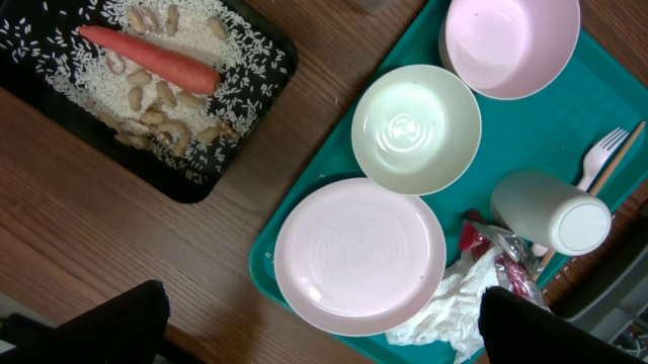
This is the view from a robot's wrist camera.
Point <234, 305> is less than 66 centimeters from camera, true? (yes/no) Yes
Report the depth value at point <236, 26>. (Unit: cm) About 31.5 centimeters
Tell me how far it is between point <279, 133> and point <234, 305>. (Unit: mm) About 210 millimeters
